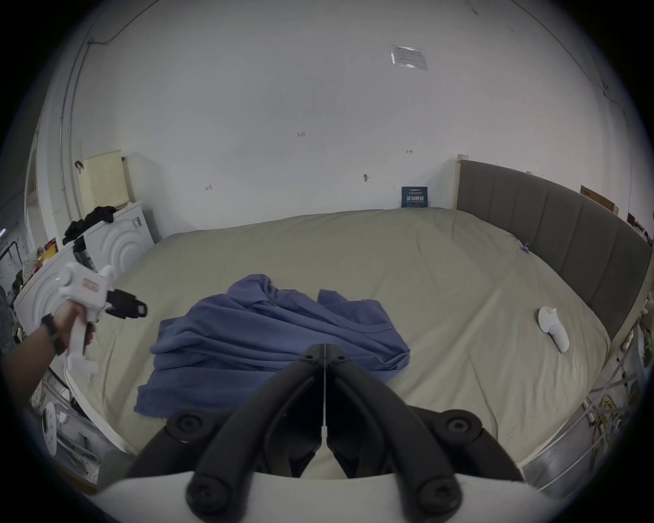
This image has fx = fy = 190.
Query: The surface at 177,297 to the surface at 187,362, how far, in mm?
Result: 314
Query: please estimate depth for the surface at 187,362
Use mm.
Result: 271
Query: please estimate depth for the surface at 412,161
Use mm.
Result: 962
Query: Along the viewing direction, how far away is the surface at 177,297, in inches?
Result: 19.3
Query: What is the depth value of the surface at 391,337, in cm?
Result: 29.9
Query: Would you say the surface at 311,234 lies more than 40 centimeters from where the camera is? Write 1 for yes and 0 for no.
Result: 1
